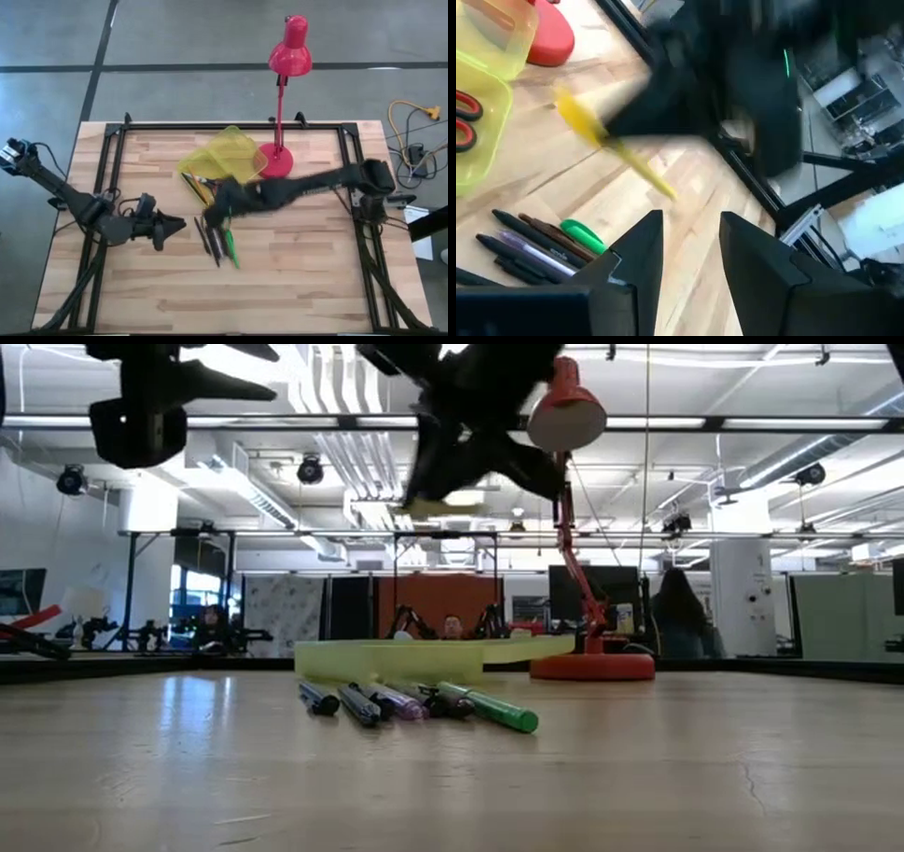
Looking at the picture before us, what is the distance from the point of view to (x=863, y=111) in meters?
3.711

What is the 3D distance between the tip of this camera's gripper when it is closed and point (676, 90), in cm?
10.8

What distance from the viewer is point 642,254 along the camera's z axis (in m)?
0.071

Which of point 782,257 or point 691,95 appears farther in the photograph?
point 691,95

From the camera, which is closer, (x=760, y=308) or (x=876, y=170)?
(x=760, y=308)

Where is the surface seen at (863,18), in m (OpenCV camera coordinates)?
(0.099, -0.081, 0.168)

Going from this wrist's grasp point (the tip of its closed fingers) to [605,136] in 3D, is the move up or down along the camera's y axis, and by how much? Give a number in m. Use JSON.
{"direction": "up", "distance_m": 0.041}

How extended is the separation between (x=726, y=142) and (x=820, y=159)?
7.82 inches

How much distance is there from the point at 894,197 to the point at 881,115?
1062 mm

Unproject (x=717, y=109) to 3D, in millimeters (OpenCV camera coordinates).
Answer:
(23, -38, 197)

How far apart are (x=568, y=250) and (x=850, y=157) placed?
1.872 feet

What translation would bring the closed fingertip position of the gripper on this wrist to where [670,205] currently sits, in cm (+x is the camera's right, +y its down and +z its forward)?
(-2.0, 3.8, 35.6)

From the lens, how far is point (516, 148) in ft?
1.049

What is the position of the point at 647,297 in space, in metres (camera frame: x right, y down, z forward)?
(-0.008, 0.031, 0.071)

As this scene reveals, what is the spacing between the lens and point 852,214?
4099 millimetres

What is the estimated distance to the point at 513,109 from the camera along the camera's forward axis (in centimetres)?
34.4

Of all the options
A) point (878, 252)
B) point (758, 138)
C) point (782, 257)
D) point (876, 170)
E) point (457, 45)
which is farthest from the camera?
point (878, 252)

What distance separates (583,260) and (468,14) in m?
0.337

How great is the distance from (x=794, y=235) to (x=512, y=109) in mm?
603

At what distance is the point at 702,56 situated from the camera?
0.186m

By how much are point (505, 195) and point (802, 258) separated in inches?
11.44

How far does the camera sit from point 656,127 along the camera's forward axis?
0.205 meters

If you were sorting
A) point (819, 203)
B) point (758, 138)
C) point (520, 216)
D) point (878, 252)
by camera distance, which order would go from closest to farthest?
point (758, 138)
point (520, 216)
point (819, 203)
point (878, 252)

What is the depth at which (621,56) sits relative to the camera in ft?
1.988

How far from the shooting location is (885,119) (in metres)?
3.617

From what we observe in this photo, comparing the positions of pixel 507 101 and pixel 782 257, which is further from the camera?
pixel 507 101

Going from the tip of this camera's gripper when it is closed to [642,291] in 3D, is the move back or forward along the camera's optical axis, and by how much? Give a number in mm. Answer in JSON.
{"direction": "back", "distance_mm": 47}
